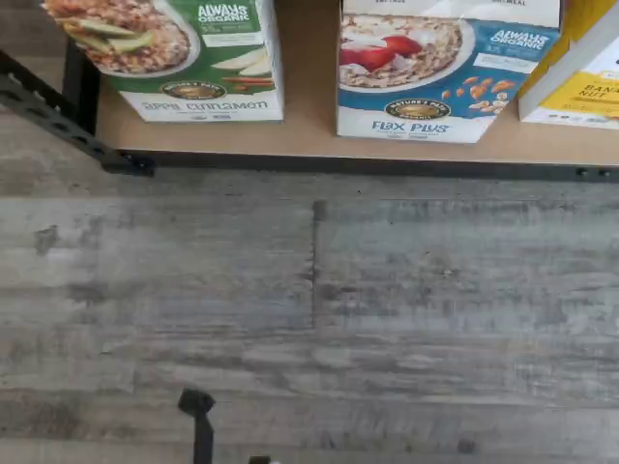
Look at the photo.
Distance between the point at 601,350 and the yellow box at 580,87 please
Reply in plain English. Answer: Approximately 0.279 meters.
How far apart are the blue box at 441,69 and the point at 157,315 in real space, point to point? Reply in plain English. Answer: It comes to 0.379 meters.
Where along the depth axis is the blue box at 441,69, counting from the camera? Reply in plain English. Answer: That's 0.386 meters.
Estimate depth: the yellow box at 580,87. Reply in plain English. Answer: Roughly 0.433 meters.
